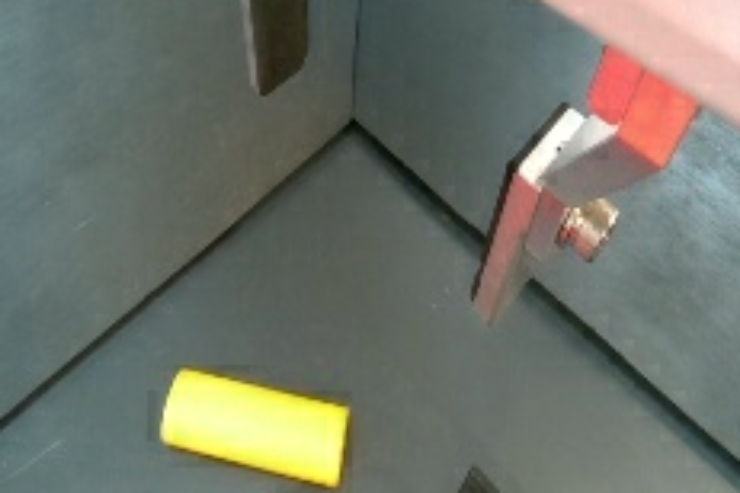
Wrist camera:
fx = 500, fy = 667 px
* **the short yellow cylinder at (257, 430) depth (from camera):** 272 millimetres
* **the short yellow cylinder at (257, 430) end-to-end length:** 102 millimetres
